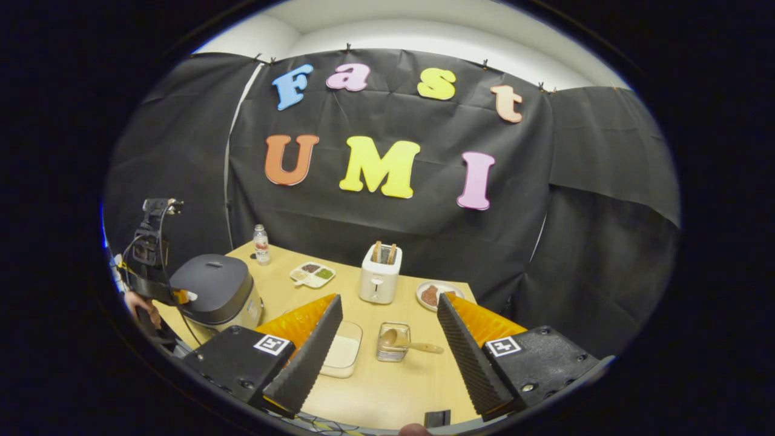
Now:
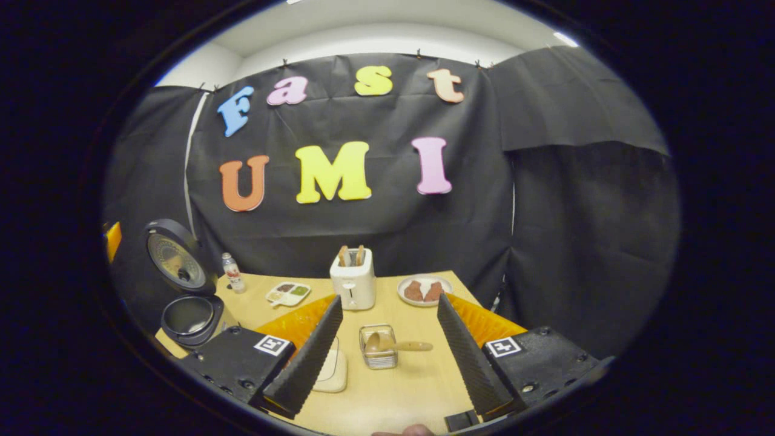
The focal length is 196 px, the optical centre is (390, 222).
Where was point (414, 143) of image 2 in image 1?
[464, 155]
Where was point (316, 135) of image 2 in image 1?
[370, 127]
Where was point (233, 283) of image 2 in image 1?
[259, 254]
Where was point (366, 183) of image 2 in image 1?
[409, 184]
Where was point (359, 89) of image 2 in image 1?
[421, 90]
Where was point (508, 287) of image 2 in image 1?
[510, 308]
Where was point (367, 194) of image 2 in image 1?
[408, 194]
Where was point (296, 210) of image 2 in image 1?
[336, 195]
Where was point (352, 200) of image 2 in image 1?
[392, 197]
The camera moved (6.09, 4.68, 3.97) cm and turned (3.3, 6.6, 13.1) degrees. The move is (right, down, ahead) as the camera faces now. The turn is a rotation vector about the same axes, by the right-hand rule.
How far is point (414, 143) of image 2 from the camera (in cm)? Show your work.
Same point in image 1: (464, 155)
Lens distortion: too large to triangulate
Depth ≈ 83.1 cm
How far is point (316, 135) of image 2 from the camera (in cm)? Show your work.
Same point in image 1: (370, 127)
Lens distortion: too large to triangulate
Depth ≈ 81.0 cm
